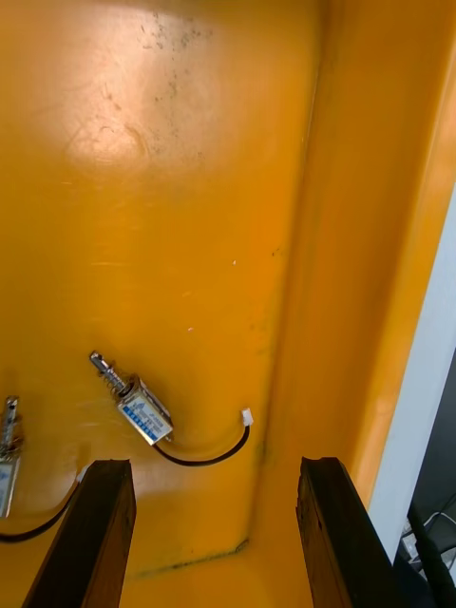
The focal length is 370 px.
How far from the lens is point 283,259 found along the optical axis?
185 millimetres

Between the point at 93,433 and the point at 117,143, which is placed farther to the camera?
the point at 93,433

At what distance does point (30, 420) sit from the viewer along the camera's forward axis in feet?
0.55

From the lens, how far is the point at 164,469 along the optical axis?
20.0 centimetres

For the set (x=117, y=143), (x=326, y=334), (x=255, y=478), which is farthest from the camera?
(x=255, y=478)

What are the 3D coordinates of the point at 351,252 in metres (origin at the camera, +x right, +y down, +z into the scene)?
(0.054, -0.017, 0.152)

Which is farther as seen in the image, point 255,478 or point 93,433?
point 255,478

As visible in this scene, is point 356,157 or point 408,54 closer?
point 408,54

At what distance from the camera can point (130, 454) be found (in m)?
0.19

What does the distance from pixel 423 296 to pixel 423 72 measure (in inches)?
2.99

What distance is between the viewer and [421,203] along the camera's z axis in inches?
4.92

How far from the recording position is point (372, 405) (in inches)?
5.79

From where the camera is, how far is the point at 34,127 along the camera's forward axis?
0.14 meters

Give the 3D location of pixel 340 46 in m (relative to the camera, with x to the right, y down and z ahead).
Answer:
(0.051, -0.104, 0.154)

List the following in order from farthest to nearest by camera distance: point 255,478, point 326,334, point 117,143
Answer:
point 255,478 > point 326,334 > point 117,143

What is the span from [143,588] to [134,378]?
13.5 centimetres

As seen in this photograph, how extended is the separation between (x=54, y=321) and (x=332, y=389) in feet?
0.41

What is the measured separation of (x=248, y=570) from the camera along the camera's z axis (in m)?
0.23

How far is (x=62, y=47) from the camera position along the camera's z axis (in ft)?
0.43

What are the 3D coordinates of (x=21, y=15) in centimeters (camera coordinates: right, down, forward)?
(-6.7, -9.4, 12.4)

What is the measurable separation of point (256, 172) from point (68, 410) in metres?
0.14

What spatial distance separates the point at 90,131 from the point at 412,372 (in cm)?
24.0
